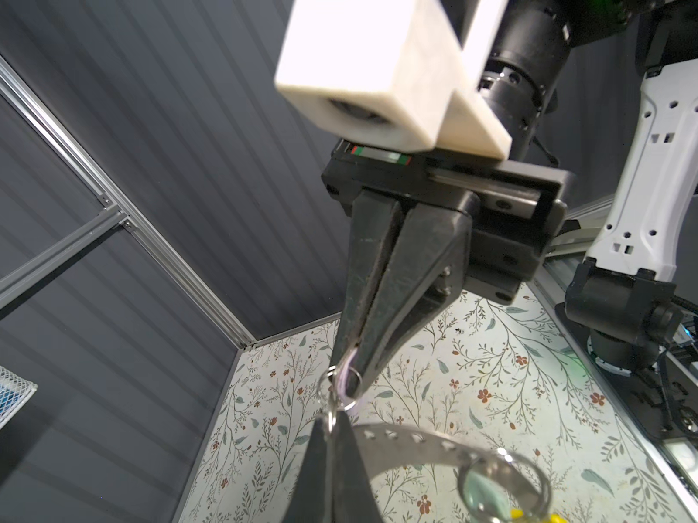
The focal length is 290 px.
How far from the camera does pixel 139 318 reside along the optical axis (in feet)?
2.009

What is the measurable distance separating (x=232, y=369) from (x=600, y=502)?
0.736m

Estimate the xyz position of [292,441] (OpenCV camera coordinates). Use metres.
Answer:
(-0.105, 0.312, 0.536)

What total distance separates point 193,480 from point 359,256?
688 millimetres

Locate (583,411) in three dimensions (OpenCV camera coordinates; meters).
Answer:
(0.293, 0.176, 0.389)

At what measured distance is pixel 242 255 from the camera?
0.720 meters

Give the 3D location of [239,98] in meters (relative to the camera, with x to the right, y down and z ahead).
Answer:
(-0.203, -0.280, 0.528)

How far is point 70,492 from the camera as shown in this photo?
0.426 meters

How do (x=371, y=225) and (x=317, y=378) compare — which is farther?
(x=317, y=378)

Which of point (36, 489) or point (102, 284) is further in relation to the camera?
point (102, 284)

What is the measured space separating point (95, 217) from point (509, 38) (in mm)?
759

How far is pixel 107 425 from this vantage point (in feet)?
1.631

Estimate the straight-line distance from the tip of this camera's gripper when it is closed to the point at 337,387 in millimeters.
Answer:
25

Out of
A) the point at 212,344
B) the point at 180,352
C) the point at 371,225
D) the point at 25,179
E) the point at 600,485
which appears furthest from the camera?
the point at 212,344

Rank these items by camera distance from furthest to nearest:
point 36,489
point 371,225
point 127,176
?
point 127,176, point 36,489, point 371,225

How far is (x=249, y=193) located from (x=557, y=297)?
0.608 m

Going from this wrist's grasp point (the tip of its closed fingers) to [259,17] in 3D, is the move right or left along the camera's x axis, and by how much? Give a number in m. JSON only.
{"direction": "left", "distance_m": 0.138}

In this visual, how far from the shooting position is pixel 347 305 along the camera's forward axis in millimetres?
126

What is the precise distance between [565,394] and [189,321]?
77.0 centimetres

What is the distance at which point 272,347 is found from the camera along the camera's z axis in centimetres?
76.7

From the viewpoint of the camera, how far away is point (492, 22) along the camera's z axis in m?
0.075

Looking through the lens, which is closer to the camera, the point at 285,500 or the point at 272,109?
the point at 285,500

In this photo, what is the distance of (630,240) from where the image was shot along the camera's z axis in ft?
1.062

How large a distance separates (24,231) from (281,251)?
462 millimetres

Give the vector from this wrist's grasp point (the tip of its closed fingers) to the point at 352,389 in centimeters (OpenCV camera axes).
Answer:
(0.8, -0.2, 2.8)

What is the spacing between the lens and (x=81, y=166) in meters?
0.580

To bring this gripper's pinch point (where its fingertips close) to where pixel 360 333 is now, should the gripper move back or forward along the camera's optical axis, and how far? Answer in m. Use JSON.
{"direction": "forward", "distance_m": 0.030}
